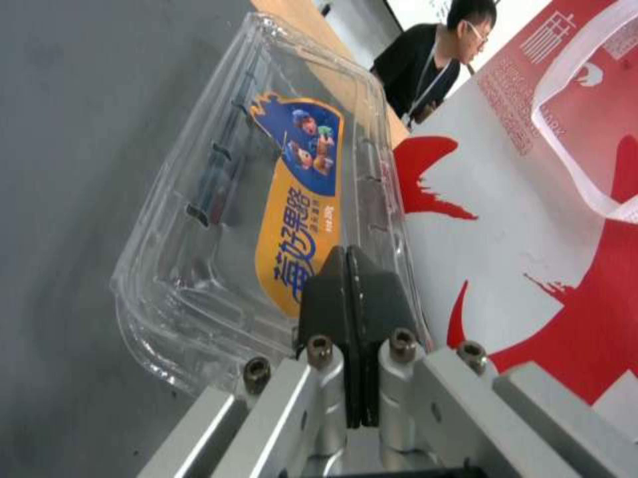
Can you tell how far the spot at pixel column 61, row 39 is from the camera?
Roughly 14 cm from the viewpoint.

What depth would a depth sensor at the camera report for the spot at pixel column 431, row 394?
8 cm.

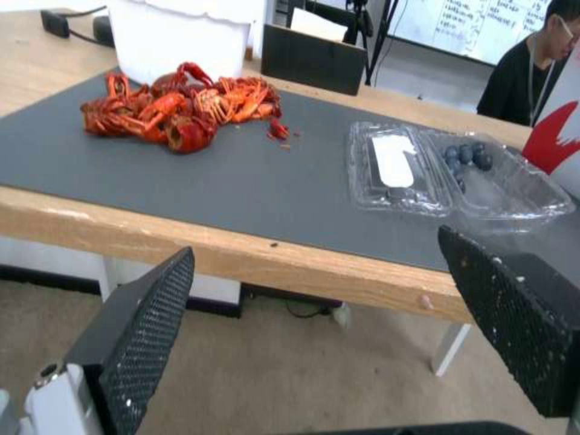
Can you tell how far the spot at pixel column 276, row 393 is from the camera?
Roughly 99 cm from the viewpoint.

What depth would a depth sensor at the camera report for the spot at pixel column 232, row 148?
34 cm.

